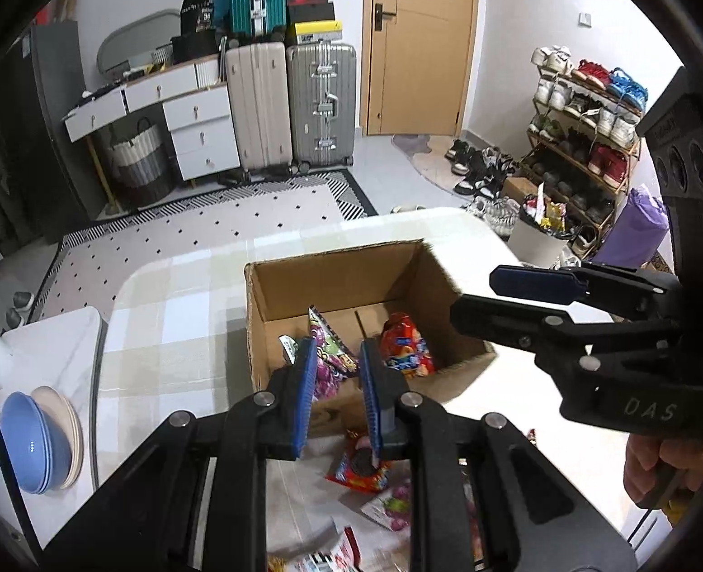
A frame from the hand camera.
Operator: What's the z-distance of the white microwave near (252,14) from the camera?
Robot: Can't see any white microwave.
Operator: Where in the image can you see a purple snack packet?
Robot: (330,357)
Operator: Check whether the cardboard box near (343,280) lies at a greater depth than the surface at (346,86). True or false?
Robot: False.
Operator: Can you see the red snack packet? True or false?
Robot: True.
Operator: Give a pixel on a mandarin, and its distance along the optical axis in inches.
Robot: Not visible.
